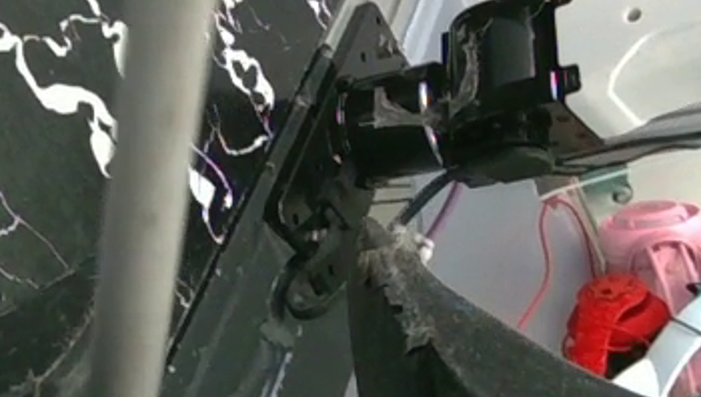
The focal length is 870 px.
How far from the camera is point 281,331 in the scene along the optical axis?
437mm

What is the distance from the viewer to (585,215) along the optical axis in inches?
36.05

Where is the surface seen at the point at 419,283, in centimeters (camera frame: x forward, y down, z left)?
(11.0, 1.0, -0.8)

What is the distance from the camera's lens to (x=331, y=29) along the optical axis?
0.532 m

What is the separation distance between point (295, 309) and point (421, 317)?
34.7cm

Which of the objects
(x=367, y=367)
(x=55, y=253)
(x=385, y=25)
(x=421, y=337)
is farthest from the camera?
(x=385, y=25)

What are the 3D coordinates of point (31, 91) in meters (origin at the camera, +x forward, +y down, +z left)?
(0.318, -0.041, 0.122)

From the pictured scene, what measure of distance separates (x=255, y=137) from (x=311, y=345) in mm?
112

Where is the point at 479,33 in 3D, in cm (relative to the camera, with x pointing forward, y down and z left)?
(44.4, -8.5, -6.5)

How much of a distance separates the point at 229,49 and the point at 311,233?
0.106 meters

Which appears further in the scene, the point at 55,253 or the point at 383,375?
the point at 55,253

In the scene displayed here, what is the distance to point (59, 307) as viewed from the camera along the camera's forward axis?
9.8 cm

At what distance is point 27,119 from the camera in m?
0.315

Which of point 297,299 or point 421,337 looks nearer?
point 421,337

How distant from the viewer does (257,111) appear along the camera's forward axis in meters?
0.447

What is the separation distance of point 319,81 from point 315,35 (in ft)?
0.092

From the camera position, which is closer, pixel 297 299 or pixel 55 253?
pixel 55 253

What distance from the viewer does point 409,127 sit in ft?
1.558

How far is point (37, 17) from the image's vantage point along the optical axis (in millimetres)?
325

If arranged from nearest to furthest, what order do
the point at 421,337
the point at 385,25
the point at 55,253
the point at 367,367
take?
the point at 421,337 < the point at 367,367 < the point at 55,253 < the point at 385,25

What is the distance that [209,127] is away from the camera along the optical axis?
411mm

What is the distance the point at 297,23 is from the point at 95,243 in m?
0.212

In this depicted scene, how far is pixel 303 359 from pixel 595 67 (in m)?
0.202
